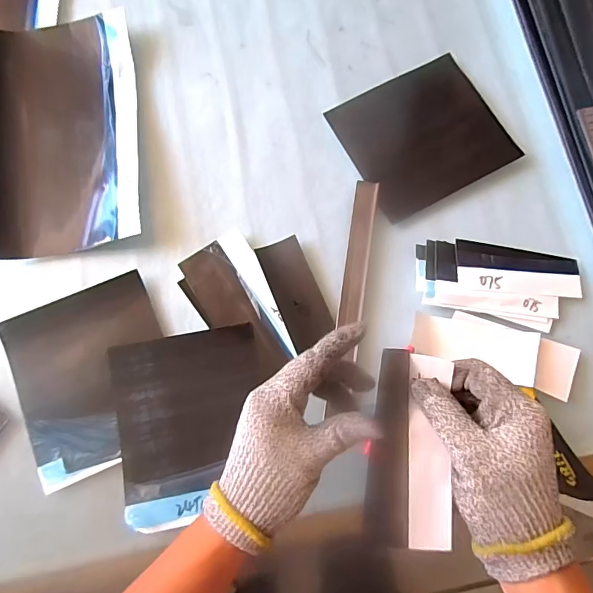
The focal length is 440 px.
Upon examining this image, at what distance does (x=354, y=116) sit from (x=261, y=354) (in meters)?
0.316

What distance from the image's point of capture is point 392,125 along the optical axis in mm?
536

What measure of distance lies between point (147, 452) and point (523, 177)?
53.5 cm

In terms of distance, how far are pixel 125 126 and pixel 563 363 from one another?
0.574 metres

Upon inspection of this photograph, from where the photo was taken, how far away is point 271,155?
0.544 meters

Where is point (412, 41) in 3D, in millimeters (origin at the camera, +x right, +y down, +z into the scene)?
(153, -335, 576)

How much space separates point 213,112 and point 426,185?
0.282m

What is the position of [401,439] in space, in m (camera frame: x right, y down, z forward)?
(0.072, 0.098, 0.302)

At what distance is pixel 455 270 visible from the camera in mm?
497

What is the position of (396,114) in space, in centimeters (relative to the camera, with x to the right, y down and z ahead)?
(12.2, -22.3, 53.7)

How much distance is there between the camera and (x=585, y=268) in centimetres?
49.3

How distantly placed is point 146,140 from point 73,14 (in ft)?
0.718

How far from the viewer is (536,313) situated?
1.592 ft

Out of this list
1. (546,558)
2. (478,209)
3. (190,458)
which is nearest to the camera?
(546,558)

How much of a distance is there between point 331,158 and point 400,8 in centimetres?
23.8

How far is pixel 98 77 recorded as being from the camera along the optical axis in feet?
1.767

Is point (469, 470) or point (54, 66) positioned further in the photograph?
point (54, 66)

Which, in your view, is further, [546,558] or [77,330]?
[77,330]

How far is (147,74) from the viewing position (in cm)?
56.1

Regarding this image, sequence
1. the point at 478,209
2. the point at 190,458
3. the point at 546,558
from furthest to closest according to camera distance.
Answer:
the point at 478,209
the point at 190,458
the point at 546,558

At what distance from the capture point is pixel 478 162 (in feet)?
1.753

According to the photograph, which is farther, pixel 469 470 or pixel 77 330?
pixel 77 330

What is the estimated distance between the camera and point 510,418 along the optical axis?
271 millimetres
